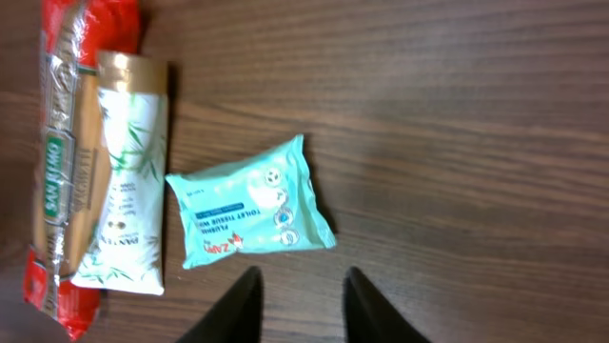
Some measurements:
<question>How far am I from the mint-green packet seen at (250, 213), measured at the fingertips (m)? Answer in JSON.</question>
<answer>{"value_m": 0.134}</answer>
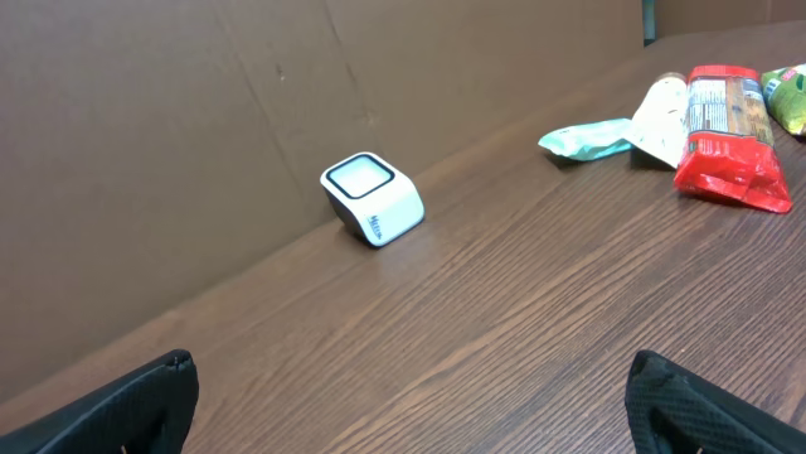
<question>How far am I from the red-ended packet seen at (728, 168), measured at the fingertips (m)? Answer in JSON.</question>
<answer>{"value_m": 0.405}</answer>
